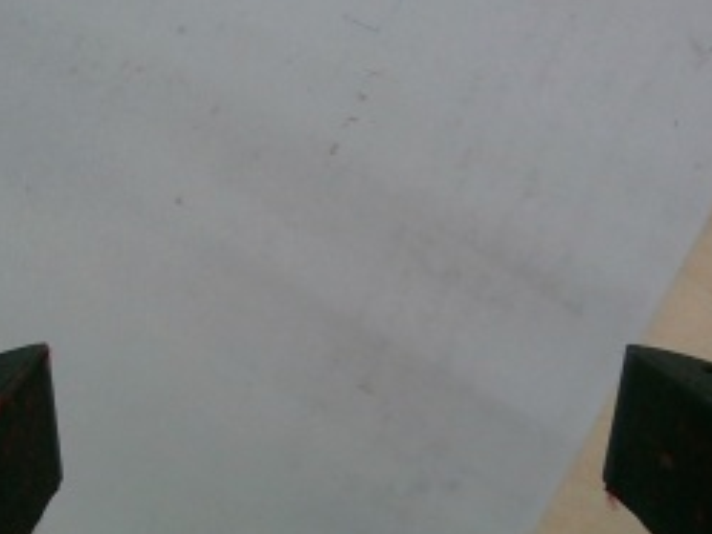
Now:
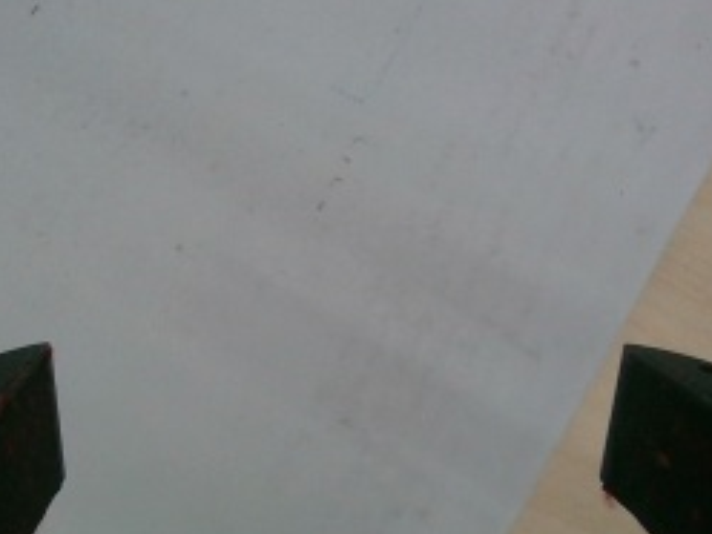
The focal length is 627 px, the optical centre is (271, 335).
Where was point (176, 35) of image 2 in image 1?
out of view
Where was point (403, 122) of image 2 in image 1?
[424, 53]
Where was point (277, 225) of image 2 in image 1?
[285, 172]
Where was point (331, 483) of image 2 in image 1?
[350, 454]
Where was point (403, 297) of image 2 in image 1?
[427, 248]
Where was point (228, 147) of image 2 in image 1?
[230, 88]
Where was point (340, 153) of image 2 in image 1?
[354, 90]
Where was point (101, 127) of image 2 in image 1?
[92, 72]
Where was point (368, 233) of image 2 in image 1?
[387, 179]
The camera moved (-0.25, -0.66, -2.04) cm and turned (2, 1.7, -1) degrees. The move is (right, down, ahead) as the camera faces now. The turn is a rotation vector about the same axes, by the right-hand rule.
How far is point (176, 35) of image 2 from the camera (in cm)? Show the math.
In image 1: out of view, so can't triangulate
Estimated depth ≈ 25.2 cm
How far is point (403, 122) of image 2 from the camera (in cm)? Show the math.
In image 1: (424, 53)
Lens distortion: small
With the camera's turn undone = (424, 53) rotated by (-2, -1.7, 1) degrees = (407, 83)
Parallax in y = 83 - 122 = -39 px
Pixels from centre = 83 - 335 = -252 px
Depth = (focal length × move down - pixels from centre × move ahead) / parallax = (627 × (-0.66) - (-252) × (-2.04)) / (-39) = (-413.82 - 514.08) / (-39) = -927.9 / (-39) = 23.8 cm
